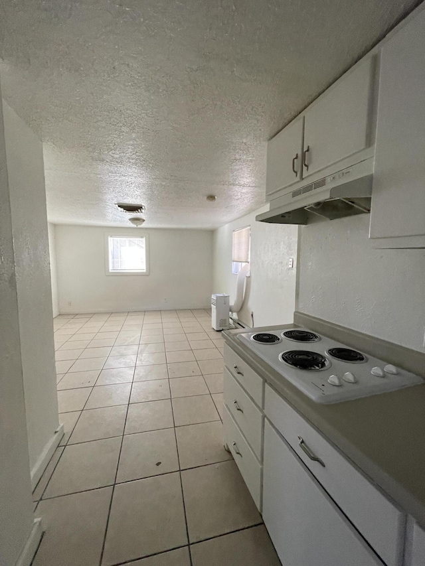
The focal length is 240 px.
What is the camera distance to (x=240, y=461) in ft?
4.62

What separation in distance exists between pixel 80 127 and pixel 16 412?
1582 mm

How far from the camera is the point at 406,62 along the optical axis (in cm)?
76

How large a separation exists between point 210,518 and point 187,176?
8.26 feet

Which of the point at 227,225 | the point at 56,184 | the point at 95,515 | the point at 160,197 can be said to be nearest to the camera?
the point at 95,515

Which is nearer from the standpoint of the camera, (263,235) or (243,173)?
(243,173)

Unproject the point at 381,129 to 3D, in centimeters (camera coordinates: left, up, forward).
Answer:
(-60, 55, 85)

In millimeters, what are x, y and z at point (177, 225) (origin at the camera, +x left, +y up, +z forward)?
(790, 1310, 5375)

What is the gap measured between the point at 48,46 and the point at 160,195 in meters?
2.07

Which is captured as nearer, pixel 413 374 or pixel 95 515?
pixel 413 374

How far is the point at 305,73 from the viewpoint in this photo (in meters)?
1.02

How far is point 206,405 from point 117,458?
0.84 m

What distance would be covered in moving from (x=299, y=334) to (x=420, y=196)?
0.93 m

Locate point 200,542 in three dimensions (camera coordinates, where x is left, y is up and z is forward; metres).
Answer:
(0.06, -1.25, 1.14)

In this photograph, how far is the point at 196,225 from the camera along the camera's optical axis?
5371 mm

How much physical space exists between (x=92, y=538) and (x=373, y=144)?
2.16 m

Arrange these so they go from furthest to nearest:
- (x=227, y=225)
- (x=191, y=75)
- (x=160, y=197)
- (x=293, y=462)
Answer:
(x=227, y=225), (x=160, y=197), (x=191, y=75), (x=293, y=462)

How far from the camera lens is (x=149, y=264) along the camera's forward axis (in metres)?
6.04

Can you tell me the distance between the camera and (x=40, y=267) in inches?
62.2

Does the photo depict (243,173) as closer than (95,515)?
No

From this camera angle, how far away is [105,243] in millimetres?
5766

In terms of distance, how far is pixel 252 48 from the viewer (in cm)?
90

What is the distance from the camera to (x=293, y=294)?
9.15 feet
